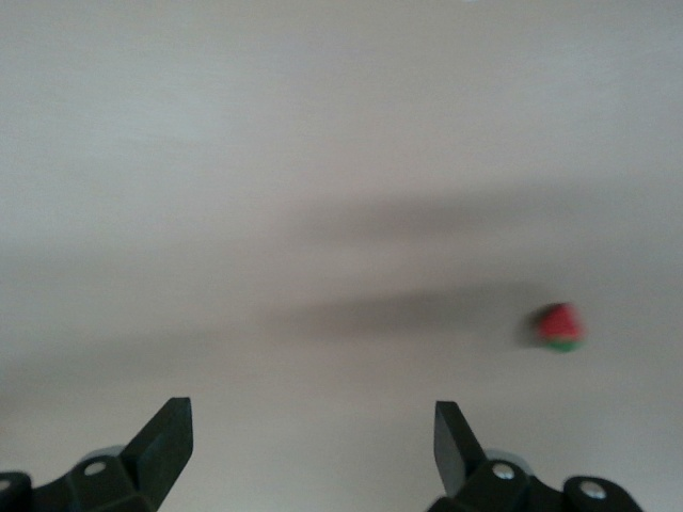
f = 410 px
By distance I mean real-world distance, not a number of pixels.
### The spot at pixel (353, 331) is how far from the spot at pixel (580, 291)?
7.5 inches

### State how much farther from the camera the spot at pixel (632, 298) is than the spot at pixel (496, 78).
1.8 inches

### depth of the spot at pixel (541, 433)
14.6 inches

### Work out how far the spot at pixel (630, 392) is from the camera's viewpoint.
14.4 inches

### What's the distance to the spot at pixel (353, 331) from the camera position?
13.4 inches

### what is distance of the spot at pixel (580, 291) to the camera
13.4 inches

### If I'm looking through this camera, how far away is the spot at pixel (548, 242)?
12.9 inches

